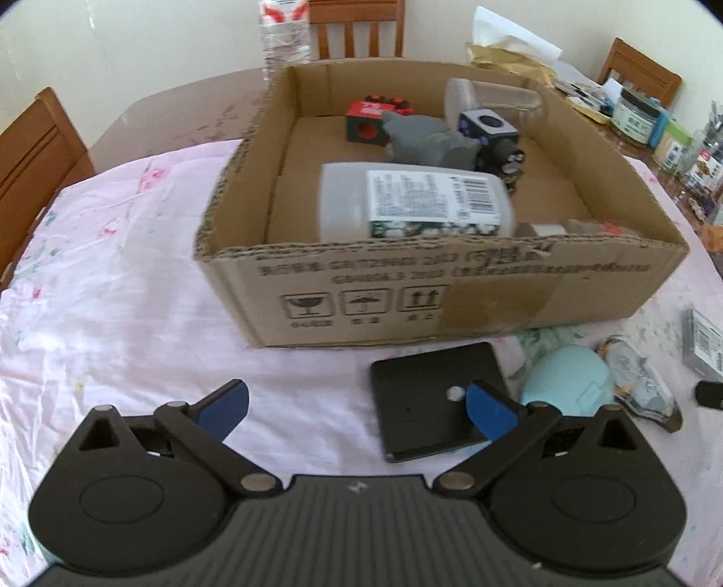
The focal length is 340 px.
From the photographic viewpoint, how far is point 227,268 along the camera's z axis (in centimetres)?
11.4

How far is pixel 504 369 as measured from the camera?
0.167m

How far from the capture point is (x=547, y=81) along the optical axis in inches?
13.41

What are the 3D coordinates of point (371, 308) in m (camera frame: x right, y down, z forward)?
(0.006, 0.002, 0.143)

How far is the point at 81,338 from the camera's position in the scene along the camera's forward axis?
174 millimetres

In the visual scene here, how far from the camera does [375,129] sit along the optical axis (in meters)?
0.246

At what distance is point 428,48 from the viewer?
0.937 meters

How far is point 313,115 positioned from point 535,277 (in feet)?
0.873

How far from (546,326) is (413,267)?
10.7 cm

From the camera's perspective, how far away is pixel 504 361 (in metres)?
0.169

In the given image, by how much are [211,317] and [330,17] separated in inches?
42.97

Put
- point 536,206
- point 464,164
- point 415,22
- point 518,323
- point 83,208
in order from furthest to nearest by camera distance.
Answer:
point 415,22 > point 83,208 > point 536,206 > point 464,164 > point 518,323

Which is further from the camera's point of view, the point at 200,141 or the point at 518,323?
the point at 200,141

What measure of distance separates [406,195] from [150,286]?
0.177 metres

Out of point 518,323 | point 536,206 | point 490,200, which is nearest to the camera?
point 490,200

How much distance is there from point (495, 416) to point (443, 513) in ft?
0.208

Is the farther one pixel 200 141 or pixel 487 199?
pixel 200 141

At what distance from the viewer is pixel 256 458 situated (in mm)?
144

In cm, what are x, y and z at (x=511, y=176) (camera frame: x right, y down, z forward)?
(10.1, -8.3, 19.3)

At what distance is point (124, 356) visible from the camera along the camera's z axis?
0.553 feet

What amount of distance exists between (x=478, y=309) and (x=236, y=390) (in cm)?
11.1

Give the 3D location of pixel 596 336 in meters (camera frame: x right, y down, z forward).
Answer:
(0.152, 0.021, 0.174)

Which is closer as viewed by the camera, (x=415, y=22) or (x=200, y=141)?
(x=200, y=141)
